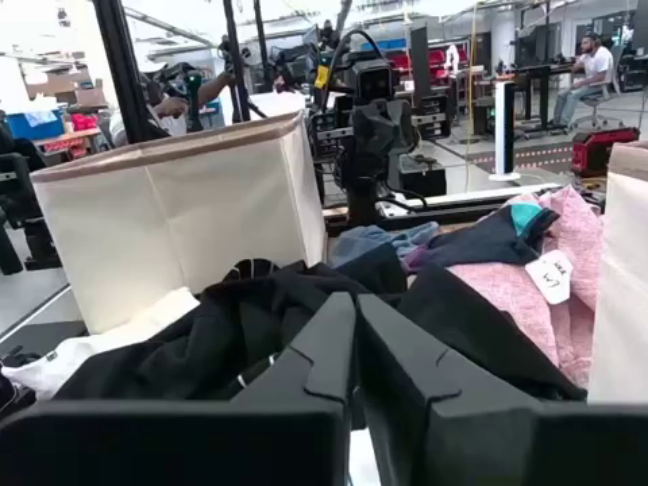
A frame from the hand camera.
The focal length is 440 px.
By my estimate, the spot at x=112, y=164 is 443 millimetres from the camera.
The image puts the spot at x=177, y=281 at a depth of 489 millimetres.
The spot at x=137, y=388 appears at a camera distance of 304 millimetres.
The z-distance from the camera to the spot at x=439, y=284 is 310 millimetres.
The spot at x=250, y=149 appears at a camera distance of 439 millimetres.
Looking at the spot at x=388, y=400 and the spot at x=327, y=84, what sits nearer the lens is the spot at x=388, y=400.
